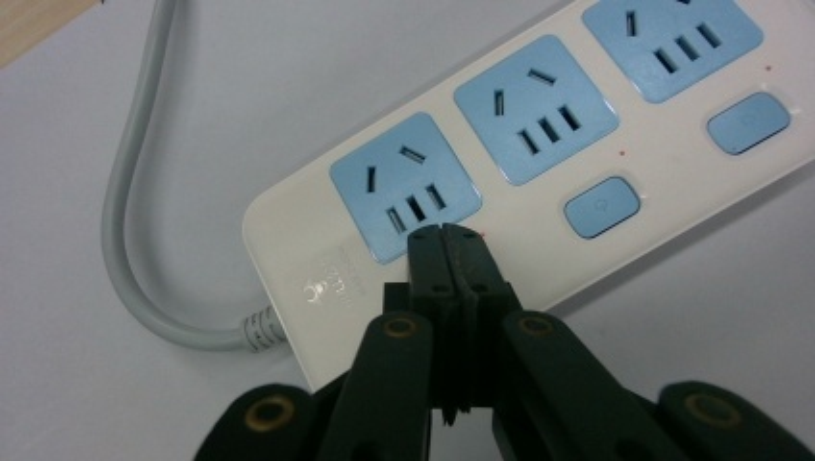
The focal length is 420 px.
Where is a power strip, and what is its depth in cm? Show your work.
Location: (629, 118)
Edge pixels: (483, 56), (606, 274)
Apparent span = √((606 - 483)² + (274 - 56)²) = 250 px
True span ≈ 7.0 cm
Distance from the camera = focal length × true span / apparent span = 420 × 7.0 / 250 = 11.8 cm
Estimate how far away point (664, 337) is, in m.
0.127
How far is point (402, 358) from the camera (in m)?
0.063
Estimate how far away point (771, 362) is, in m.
0.121
